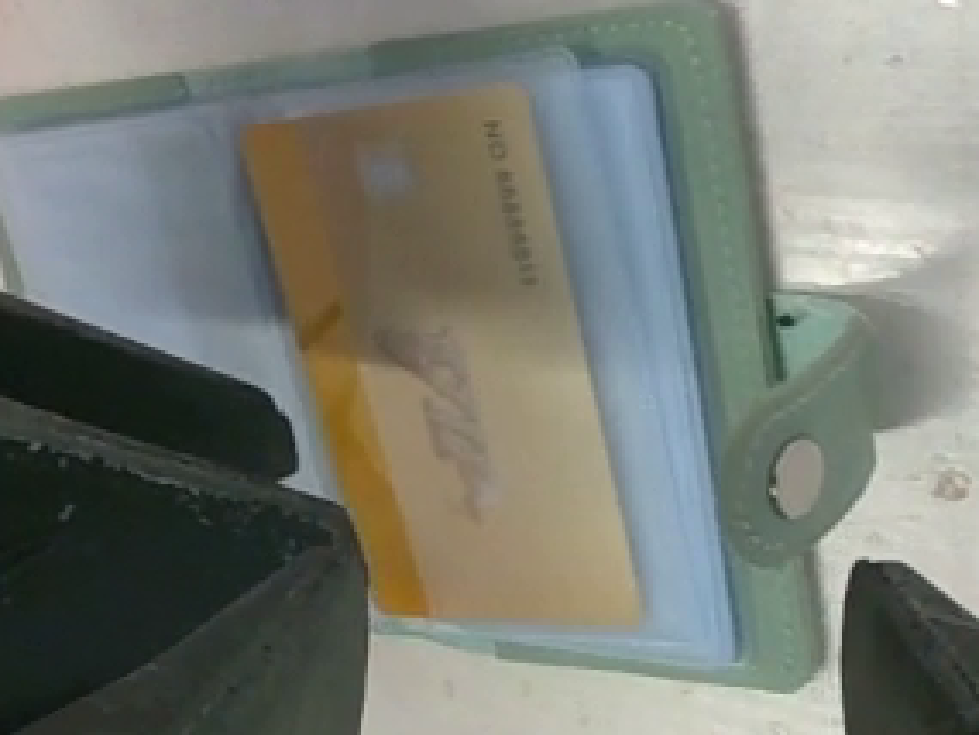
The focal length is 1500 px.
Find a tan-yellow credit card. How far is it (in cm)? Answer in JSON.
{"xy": [400, 190], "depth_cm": 22.6}
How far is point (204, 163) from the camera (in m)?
0.258
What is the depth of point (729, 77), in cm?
20.4
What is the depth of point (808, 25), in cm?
19.6
